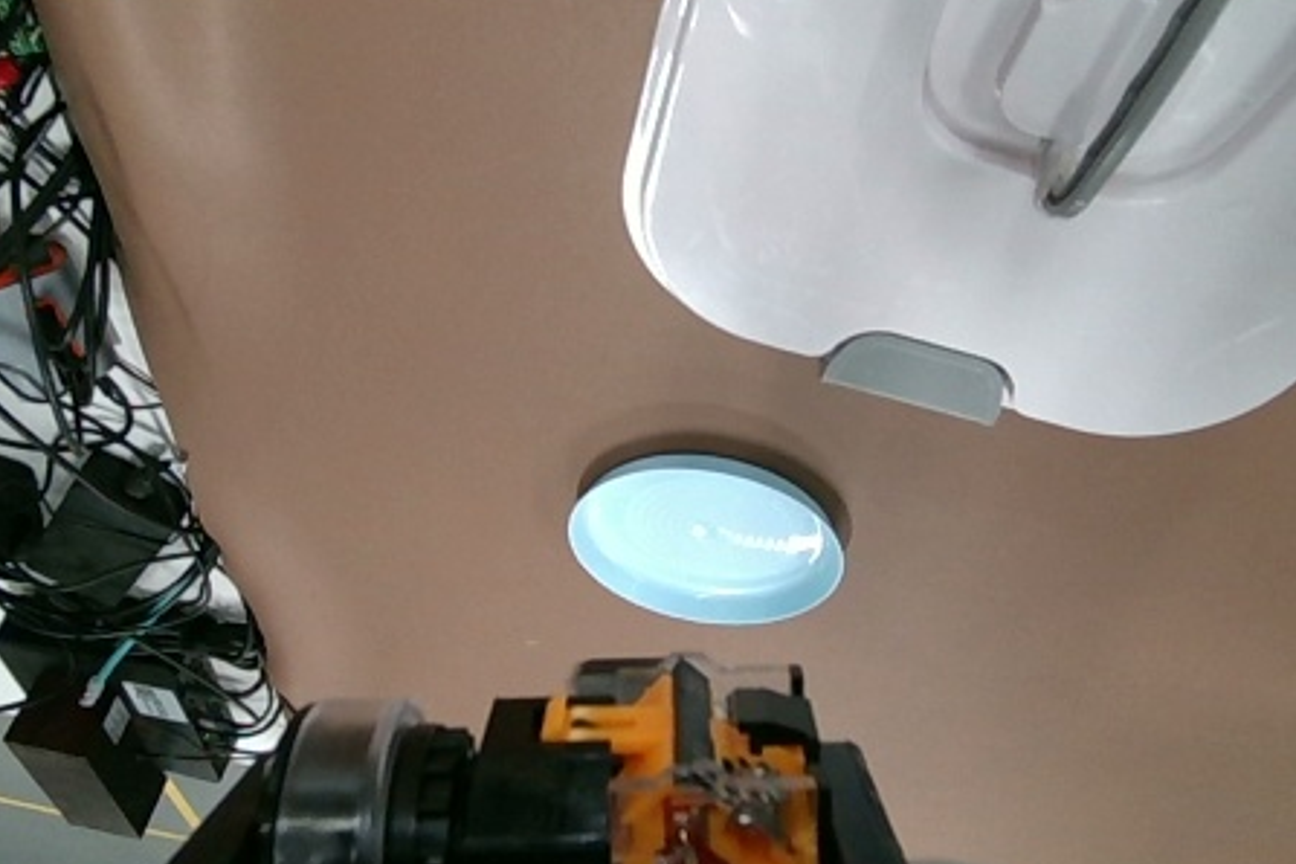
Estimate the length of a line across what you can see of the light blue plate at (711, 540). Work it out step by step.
Actual size ~ 18.0 cm
Edges: (569, 539), (836, 539)
Apparent size = 836 - 569 = 267 px
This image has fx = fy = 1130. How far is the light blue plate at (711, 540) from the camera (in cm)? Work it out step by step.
Distance from the camera = focal length * actual size / apparent size = 1130 * 18.0 / 267 = 76.2 cm
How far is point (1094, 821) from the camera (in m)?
0.994
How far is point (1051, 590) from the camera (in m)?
0.748
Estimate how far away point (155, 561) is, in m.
0.900
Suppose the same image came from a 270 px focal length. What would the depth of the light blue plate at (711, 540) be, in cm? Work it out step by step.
Distance from the camera = focal length * actual size / apparent size = 270 * 18.0 / 267 = 18.2 cm
